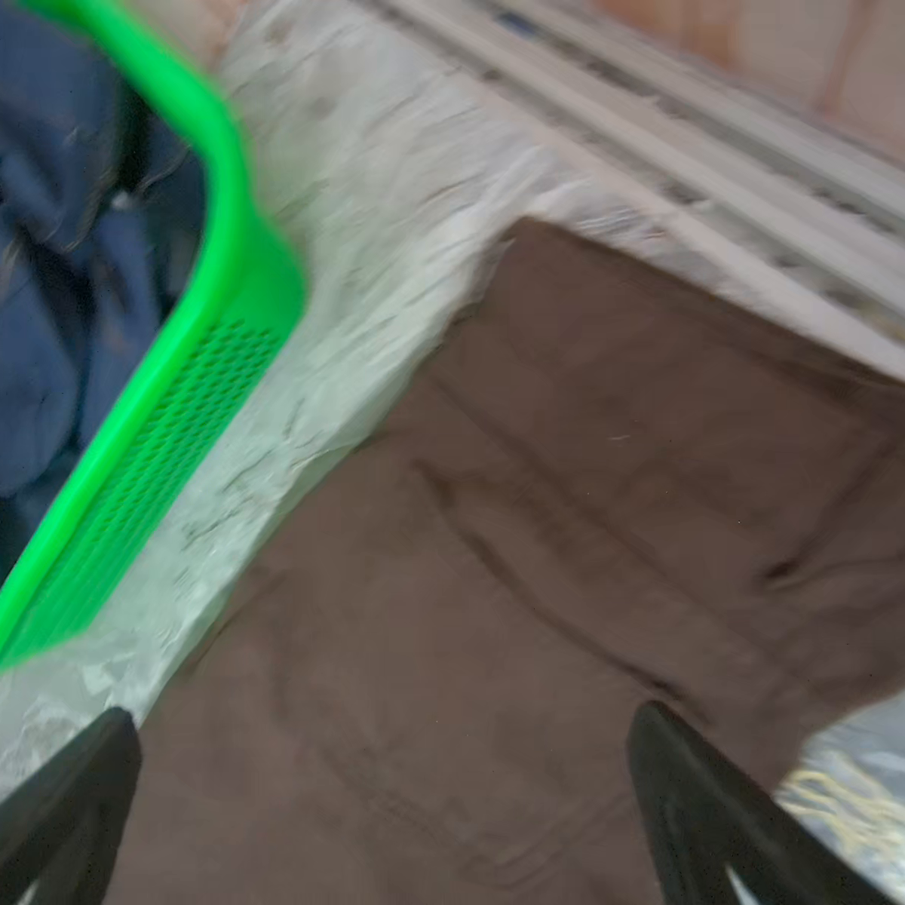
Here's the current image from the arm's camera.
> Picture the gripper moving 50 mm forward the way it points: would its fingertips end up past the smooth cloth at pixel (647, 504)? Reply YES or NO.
NO
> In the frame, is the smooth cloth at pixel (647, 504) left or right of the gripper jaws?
Right
